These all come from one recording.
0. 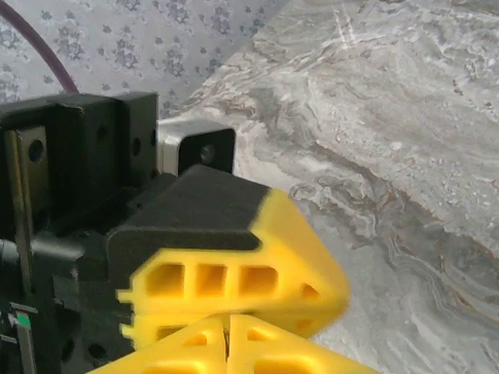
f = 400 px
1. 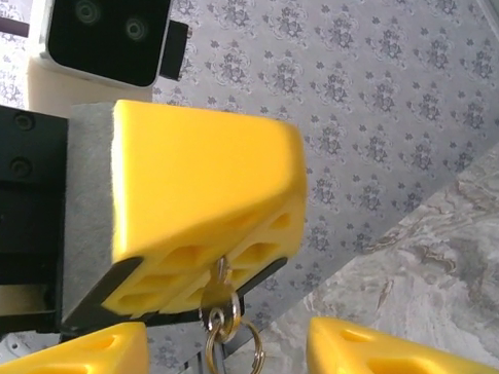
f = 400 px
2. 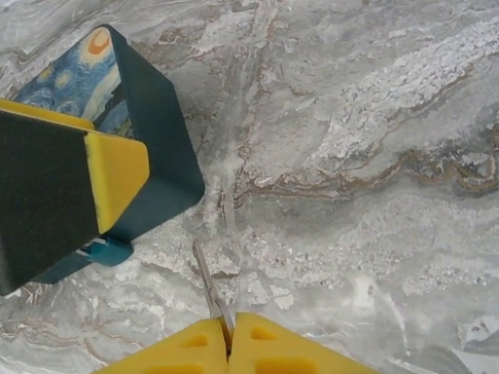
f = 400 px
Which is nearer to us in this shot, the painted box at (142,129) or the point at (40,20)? painted box at (142,129)
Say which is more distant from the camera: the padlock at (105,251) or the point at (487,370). padlock at (105,251)
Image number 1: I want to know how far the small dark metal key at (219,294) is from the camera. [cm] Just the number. 10.2
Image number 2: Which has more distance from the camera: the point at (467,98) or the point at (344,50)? point at (344,50)
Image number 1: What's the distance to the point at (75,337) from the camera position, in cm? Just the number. 11.1
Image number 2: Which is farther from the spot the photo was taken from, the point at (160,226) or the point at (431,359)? point at (160,226)
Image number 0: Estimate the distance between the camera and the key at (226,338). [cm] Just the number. 8.0
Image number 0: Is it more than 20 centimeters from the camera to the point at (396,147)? Yes.
